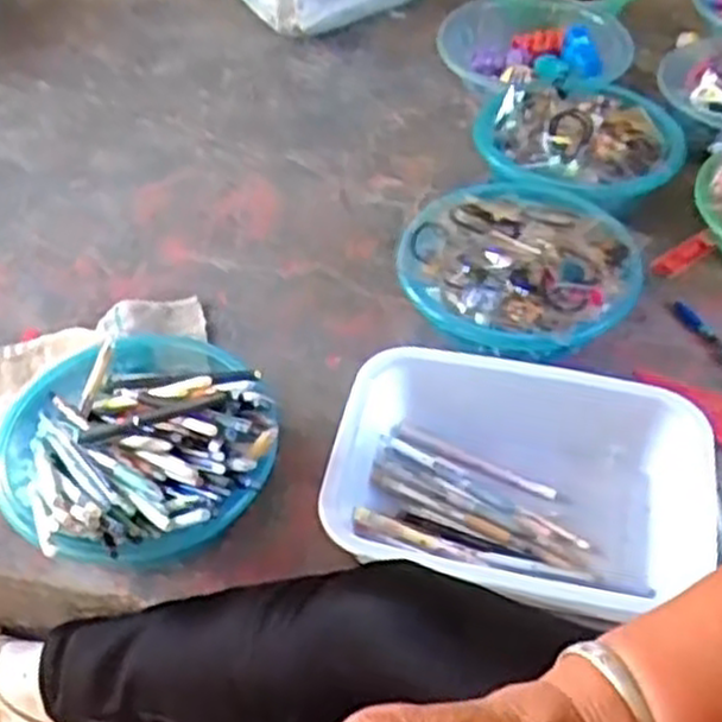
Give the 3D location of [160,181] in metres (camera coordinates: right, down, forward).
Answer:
(-0.245, -0.219, 1.117)

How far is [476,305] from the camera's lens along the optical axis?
0.84 metres

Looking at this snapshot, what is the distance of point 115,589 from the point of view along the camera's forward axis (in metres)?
0.73

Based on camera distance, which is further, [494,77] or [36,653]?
[494,77]

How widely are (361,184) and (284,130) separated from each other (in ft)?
0.56

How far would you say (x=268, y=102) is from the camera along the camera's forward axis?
4.220ft

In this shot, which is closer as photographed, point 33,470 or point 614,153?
point 33,470

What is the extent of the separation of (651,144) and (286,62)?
1.856 feet

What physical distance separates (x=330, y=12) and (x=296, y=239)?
1.683 ft

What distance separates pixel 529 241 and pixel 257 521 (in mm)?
367

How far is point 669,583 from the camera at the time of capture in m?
0.74

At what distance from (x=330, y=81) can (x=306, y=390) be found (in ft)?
2.01

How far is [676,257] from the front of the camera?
100.5 cm

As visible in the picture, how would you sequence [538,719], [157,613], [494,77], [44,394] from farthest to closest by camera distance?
1. [494,77]
2. [44,394]
3. [157,613]
4. [538,719]

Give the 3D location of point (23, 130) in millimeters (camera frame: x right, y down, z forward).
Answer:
(-445, -304, 1199)

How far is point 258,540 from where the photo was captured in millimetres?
779

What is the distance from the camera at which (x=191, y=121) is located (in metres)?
1.24

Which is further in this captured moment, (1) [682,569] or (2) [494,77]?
(2) [494,77]

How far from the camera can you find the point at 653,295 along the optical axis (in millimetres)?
953

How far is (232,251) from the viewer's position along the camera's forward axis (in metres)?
1.04

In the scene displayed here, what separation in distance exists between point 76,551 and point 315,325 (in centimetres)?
36.6

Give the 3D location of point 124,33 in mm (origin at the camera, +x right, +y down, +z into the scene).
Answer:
(-367, -506, 1413)

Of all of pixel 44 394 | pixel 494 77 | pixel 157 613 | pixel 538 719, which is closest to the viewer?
pixel 538 719
